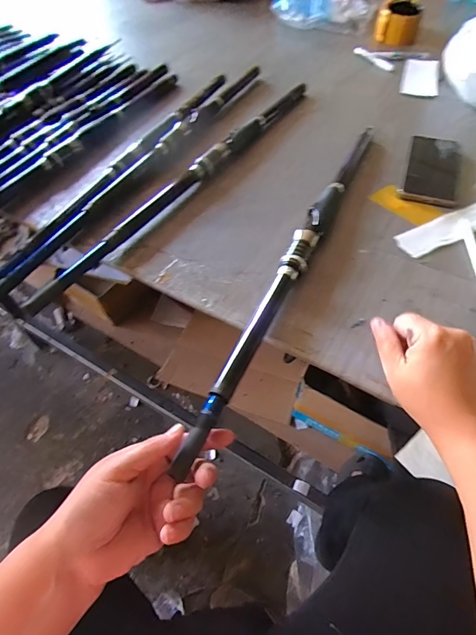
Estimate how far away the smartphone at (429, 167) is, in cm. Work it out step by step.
Opposite edges: (439, 139), (425, 204)
Actual size parallel to the image plane ≈ 9.5 cm
Size in pixels = √((439 − 425)² + (204 − 139)²) = 66 px
Focal length ≈ 370 px
Distance = focal length × actual size / size in pixels = 370 × 9.5 / 66 = 53.3 cm
